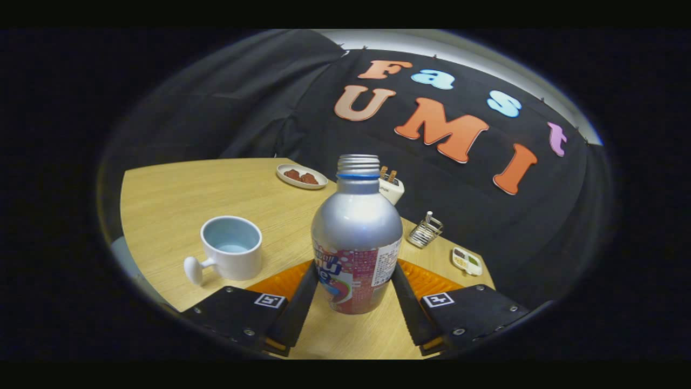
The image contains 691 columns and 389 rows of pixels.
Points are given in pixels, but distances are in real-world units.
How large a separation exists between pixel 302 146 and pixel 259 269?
98.6cm

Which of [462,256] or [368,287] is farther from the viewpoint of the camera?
[462,256]

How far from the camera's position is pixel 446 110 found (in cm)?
62.8

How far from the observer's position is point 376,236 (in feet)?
0.333

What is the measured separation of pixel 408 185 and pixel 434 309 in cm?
76.8

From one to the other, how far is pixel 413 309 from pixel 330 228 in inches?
3.08

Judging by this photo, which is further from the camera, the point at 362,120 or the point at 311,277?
the point at 362,120

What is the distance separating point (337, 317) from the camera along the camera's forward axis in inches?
7.77

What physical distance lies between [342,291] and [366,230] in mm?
65

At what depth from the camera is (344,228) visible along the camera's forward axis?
10.2 centimetres

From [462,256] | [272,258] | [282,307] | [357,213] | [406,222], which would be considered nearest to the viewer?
[282,307]

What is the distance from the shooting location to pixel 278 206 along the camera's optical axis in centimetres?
44.9

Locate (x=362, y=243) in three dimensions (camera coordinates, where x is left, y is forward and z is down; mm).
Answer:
(-7, 100, 31)

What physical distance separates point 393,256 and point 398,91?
938 mm

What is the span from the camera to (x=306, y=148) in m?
1.032

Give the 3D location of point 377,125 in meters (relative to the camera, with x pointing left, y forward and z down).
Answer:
(-0.137, 0.803, -0.417)

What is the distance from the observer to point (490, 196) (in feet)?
1.959

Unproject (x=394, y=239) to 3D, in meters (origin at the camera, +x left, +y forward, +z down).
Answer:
(-0.029, 0.109, 0.031)

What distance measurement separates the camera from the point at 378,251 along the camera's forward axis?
0.104 metres

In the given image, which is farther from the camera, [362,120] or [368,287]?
[362,120]

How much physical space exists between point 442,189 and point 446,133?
0.304 metres

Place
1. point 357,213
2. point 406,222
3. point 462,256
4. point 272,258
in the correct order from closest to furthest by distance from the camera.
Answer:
point 357,213
point 272,258
point 462,256
point 406,222

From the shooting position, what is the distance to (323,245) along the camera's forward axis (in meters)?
0.107
